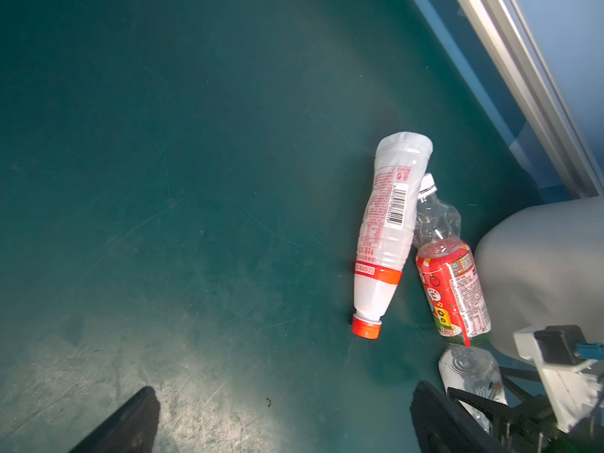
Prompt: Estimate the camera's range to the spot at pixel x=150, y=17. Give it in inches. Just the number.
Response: 8

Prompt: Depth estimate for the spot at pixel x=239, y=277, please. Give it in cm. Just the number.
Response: 23

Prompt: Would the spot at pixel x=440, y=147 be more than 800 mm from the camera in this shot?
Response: No.

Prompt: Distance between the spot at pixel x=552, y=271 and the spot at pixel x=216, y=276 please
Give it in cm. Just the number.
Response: 39

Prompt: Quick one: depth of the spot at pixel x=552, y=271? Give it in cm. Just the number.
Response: 32

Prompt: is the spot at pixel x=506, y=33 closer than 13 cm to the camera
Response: No.

